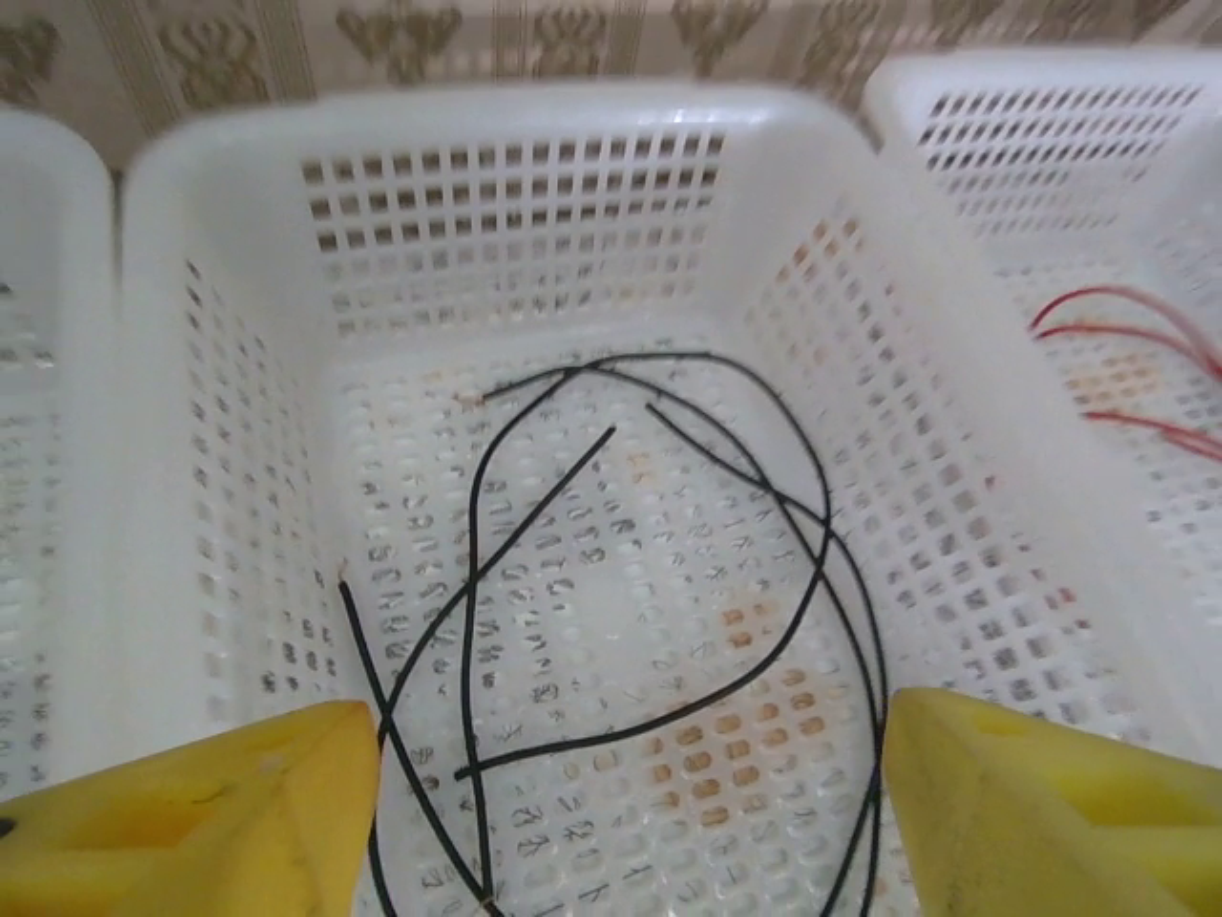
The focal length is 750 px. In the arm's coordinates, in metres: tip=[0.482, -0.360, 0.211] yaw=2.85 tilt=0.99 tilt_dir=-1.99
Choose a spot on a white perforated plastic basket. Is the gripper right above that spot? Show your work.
White perforated plastic basket: at (1075, 157)
Spot straight below the gripper: (528, 833)
Gap right in the picture ≈ 0.268 m
Gap up in the picture ≈ 0.318 m
Picture right, in the arm's axes = (cos(yaw), sin(yaw)) = (cos(2.85), sin(2.85)) = (-0.958, 0.287)
Picture up, in the arm's axes = (-sin(yaw), cos(yaw)) = (-0.287, -0.958)
Move = gap right * picture right + gap up * picture up = 0.268 * (-0.958, 0.287) + 0.318 * (-0.287, -0.958) = (-0.348, -0.228) m
Target = tip + move = (0.482, -0.360) + (-0.348, -0.228) = (0.134, -0.588) m
Length of the move = sqrt((-0.348)^2 + (-0.228)^2) = 0.416 m
Lined up (within 0.02 m)? 0.416 >= 0.02, so no
